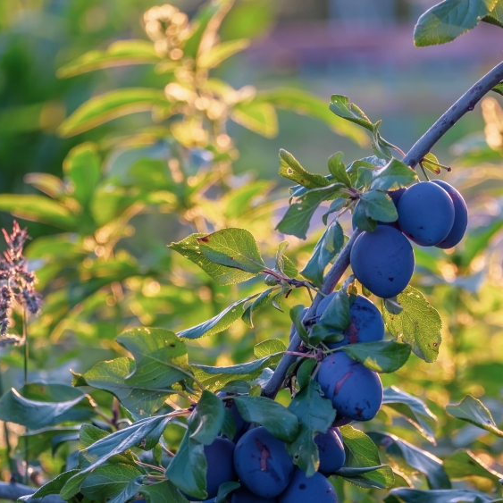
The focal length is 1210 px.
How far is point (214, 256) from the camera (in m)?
0.585
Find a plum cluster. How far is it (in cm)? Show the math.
Pixel: (414, 224)
Edges: (361, 282), (456, 189)
Size in pixels = √((456 - 361)² + (282 - 189)²) = 133 px
Physical size ≈ 6.2 cm
Distance = focal length · physical size / size in pixels = 1210 · 6.2 / 133 = 56.4 cm
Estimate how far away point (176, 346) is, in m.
0.569
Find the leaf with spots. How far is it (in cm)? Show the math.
Pixel: (416, 324)
Edges: (401, 293), (434, 361)
Size in pixels = √((434 - 401)² + (361 - 293)²) = 76 px
Physical size ≈ 3.8 cm
Distance = focal length · physical size / size in pixels = 1210 · 3.8 / 76 = 60.5 cm
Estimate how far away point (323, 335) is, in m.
0.558
